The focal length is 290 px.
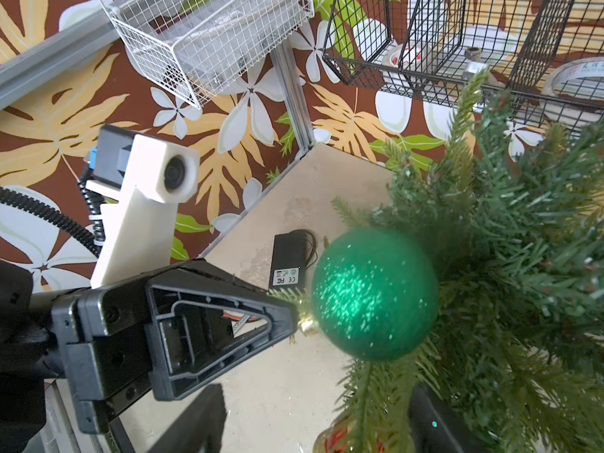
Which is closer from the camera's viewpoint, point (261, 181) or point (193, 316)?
point (193, 316)

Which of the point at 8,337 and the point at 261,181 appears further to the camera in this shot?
the point at 261,181

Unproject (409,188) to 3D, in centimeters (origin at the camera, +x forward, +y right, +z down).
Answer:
(14.3, 5.4, -1.8)

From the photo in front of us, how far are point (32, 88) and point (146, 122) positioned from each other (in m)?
0.159

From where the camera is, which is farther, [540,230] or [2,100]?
[2,100]

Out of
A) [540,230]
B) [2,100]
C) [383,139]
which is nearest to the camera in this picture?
[540,230]

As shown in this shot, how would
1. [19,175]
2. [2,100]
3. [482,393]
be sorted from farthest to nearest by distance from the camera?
[19,175], [2,100], [482,393]

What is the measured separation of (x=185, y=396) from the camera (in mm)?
157

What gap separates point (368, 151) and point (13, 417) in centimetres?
67.7

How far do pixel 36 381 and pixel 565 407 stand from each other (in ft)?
1.101

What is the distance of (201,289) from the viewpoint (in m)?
0.156

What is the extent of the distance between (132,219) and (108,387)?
3.14 inches

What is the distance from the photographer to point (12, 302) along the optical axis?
0.557 feet

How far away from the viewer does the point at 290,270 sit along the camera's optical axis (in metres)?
0.559

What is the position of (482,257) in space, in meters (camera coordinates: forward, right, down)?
(0.164, 0.107, 0.017)

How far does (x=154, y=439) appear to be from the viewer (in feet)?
1.568

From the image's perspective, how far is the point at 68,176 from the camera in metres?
0.480

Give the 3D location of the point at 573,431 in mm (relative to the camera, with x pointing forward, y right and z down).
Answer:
(142, 144, 101)

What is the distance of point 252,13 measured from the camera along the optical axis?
1.398ft

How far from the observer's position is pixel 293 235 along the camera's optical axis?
60.3 centimetres

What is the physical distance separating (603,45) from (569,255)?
1.094 ft

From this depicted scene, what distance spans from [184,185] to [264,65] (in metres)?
0.577

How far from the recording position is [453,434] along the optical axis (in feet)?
0.220
